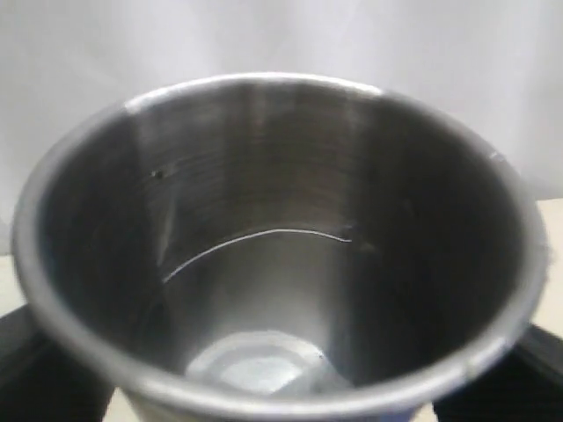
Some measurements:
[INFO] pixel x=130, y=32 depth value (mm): 295
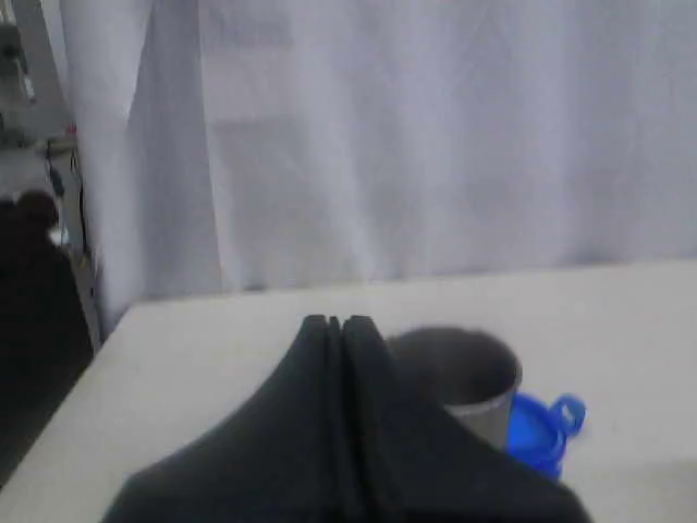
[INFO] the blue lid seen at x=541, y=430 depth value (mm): 436
